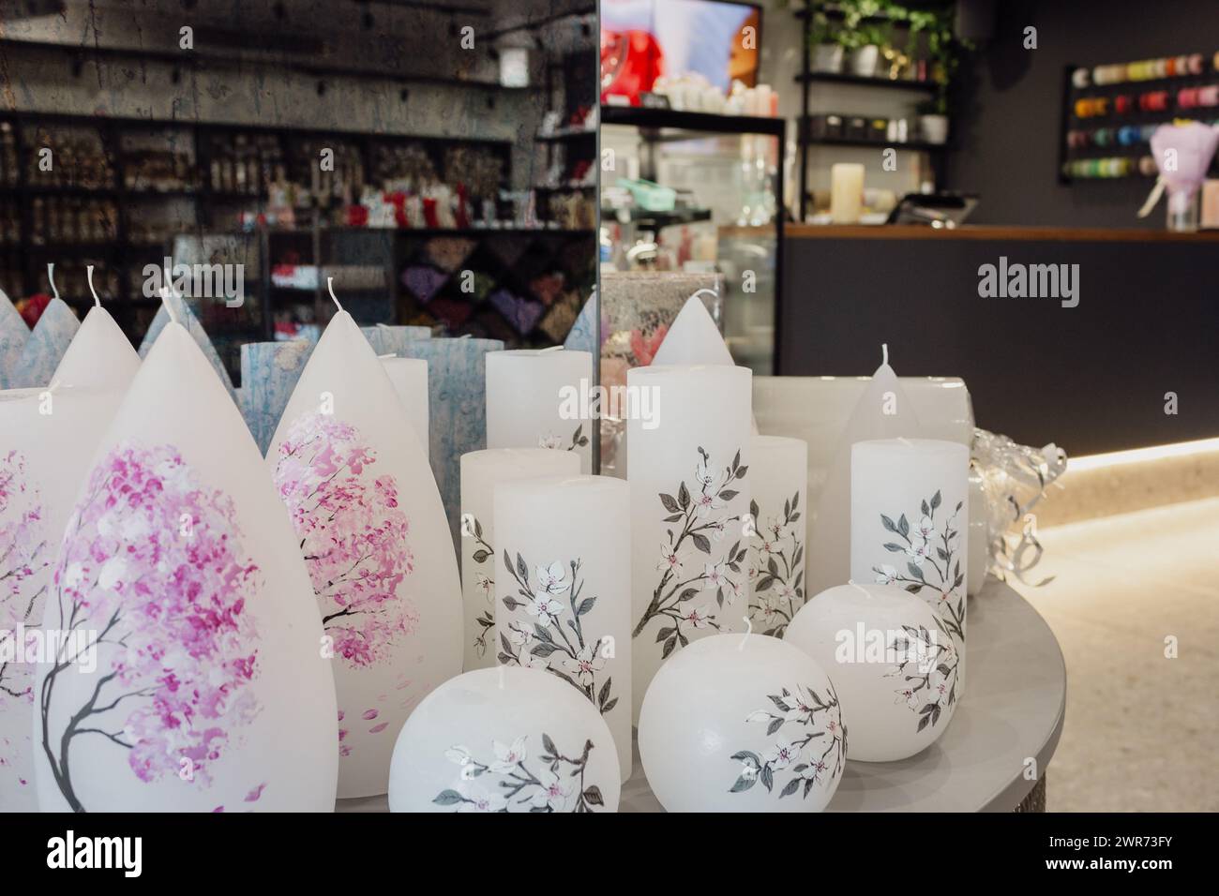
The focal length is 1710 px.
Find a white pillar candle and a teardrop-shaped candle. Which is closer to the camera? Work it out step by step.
White pillar candle: pixel (685, 509), depth ~ 80.9 cm
Teardrop-shaped candle: pixel (181, 619), depth ~ 64.2 cm
Compare the depths: 64.2 < 80.9
Answer: teardrop-shaped candle
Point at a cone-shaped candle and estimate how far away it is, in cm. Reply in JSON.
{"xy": [369, 545], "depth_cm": 74.4}
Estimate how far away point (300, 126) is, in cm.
86.8
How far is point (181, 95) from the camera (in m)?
0.84
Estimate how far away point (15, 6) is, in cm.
80.2
